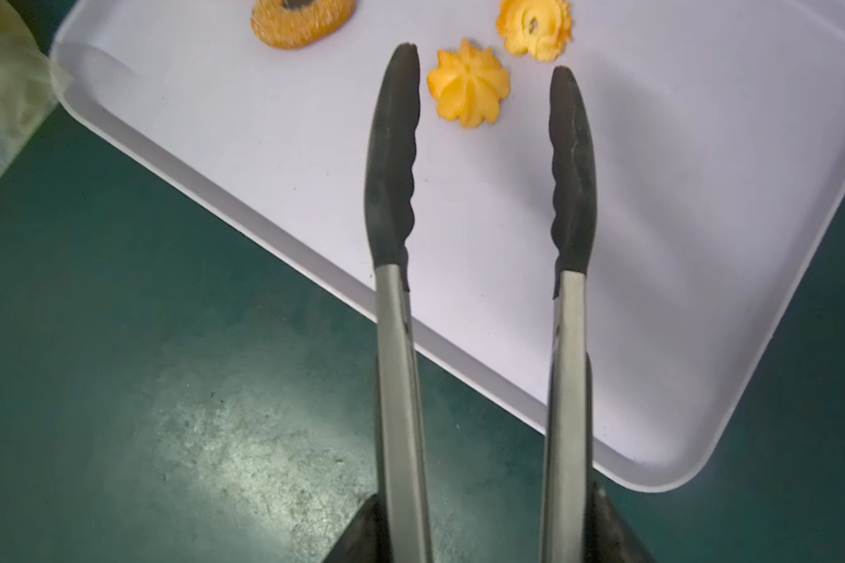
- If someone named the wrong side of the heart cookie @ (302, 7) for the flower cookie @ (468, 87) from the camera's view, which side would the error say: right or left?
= left
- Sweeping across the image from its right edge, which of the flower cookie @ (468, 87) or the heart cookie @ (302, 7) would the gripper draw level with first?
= the flower cookie
